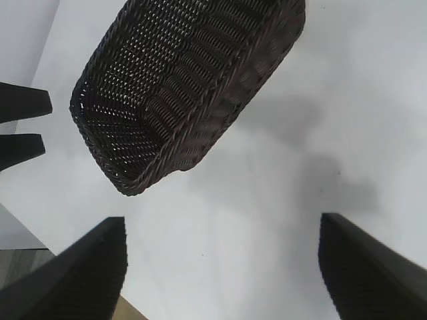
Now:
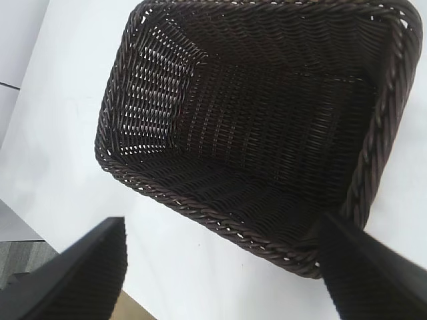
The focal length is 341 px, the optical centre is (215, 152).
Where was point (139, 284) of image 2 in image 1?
[142, 293]
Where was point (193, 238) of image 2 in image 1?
[196, 247]
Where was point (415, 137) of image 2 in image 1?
[416, 147]
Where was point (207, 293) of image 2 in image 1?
[209, 303]
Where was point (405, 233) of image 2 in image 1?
[407, 243]
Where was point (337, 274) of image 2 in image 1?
on the gripper
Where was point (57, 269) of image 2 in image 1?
on the gripper
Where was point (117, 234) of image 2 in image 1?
on the gripper
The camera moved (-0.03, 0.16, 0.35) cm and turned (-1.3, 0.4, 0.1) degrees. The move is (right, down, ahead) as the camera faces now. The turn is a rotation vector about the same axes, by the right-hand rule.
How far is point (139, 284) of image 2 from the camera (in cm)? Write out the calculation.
Same point in image 1: (142, 293)
Lens distortion: small
With the camera's turn undone = (142, 293) rotated by (1.3, -0.4, -0.1) degrees = (140, 284)
Parallax in x = 140 - 139 = 1 px, too small to triangulate
Estimated depth: about 41.0 cm
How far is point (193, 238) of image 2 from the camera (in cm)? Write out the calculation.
Same point in image 1: (196, 247)
Lens distortion: small
With the camera's turn undone = (196, 247) rotated by (1.3, -0.4, -0.1) degrees = (194, 239)
Parallax in x = 194 - 193 = 1 px, too small to triangulate
Estimated depth: about 38.6 cm
